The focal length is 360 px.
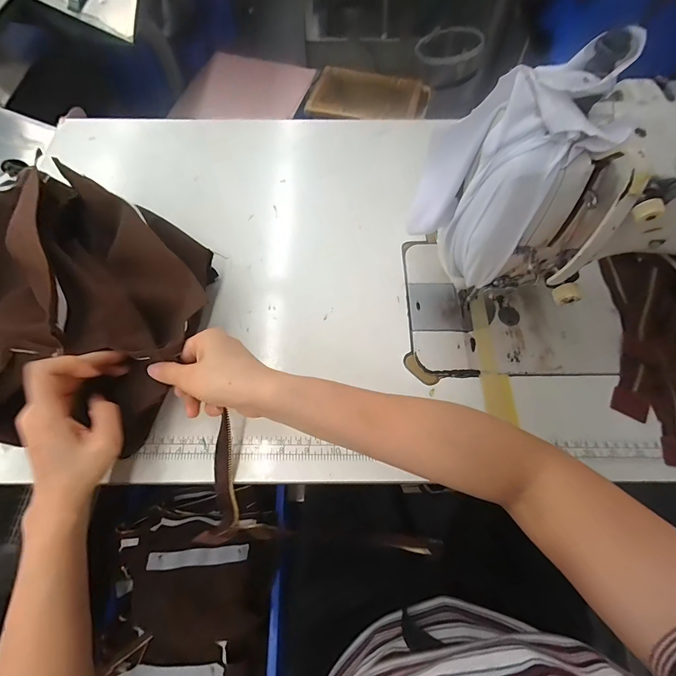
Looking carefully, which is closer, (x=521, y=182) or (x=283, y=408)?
(x=521, y=182)

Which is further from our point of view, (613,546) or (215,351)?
(215,351)

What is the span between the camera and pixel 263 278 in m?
0.44

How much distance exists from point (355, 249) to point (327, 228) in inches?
2.02

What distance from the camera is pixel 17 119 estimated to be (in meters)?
0.67

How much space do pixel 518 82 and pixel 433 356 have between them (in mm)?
250

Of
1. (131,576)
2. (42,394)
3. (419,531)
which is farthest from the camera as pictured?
(131,576)

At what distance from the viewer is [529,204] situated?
0.759 ft

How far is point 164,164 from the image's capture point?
1.728ft

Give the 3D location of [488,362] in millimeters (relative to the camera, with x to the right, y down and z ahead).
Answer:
(164, 27, 392)

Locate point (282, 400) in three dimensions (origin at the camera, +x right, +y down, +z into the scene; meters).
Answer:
(-0.043, 0.048, 0.274)

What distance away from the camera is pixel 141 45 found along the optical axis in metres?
1.17

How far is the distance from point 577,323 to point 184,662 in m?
0.93

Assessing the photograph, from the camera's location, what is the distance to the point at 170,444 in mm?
357

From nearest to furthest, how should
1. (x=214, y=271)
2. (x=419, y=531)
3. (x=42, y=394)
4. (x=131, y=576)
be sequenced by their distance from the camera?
(x=42, y=394) < (x=214, y=271) < (x=419, y=531) < (x=131, y=576)

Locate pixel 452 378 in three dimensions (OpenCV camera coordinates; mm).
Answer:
(123, 43, 384)

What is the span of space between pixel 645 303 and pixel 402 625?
445mm

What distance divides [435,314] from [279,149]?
34.8 centimetres

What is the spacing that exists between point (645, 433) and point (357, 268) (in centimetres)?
35.0

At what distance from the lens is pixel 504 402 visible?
1.200ft

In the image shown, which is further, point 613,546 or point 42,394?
point 42,394

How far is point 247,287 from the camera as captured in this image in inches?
17.05

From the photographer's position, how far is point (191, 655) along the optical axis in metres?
0.71
